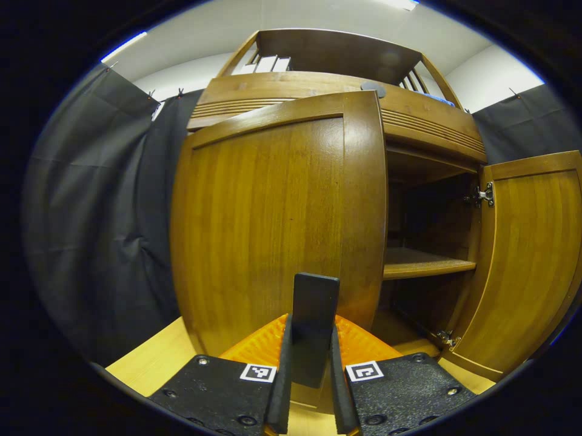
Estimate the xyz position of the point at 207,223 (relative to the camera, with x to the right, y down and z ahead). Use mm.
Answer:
(-100, 7, 216)

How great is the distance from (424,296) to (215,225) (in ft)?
1.896

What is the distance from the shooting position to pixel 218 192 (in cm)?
20.9

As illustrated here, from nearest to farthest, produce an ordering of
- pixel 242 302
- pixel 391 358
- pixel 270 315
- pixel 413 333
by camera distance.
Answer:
pixel 391 358
pixel 270 315
pixel 242 302
pixel 413 333

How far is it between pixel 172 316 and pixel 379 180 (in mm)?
1270

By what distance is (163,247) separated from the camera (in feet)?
2.928

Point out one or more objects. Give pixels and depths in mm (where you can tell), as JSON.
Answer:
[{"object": "shelf", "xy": [425, 263]}, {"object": "wooden shoe cabinet", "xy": [425, 127], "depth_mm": 241}]

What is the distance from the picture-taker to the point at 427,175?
39.0cm

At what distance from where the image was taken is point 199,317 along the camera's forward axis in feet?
0.749

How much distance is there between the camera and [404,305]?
52.8cm

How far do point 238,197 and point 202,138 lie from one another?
0.130 metres

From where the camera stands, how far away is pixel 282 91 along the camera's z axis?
0.835 feet

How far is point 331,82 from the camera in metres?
0.254

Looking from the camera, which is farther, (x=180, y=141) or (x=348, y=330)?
(x=180, y=141)

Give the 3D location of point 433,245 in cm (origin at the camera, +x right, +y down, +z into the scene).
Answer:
(38.6, 8.5, 42.2)

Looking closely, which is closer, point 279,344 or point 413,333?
point 279,344

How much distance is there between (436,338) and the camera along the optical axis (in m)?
0.305

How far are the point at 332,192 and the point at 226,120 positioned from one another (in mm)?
175
